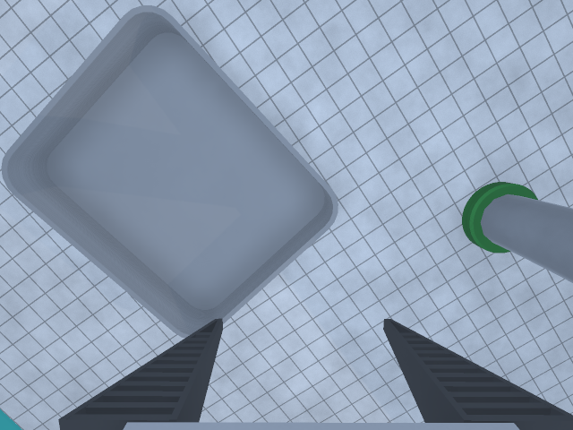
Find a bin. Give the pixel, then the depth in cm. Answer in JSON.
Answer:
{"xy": [168, 176], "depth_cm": 39.9}

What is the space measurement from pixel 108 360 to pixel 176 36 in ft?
1.435

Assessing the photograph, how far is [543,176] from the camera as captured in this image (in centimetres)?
41.8

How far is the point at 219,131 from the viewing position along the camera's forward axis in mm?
389

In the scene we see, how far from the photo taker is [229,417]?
1.587 feet

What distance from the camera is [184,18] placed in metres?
0.364

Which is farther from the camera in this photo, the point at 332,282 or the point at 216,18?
the point at 332,282

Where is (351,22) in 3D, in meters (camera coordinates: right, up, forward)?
(0.074, 0.219, 0.371)

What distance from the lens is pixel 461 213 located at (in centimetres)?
42.6

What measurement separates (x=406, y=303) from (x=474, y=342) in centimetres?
12.1

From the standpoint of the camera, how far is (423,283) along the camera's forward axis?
446 mm

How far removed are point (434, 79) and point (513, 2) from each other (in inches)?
4.55

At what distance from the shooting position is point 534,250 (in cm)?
32.2

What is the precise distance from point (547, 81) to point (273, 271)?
1.301 feet

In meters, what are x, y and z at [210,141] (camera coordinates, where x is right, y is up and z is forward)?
(-0.092, 0.089, 0.391)

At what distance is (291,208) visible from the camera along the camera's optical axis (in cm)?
41.3
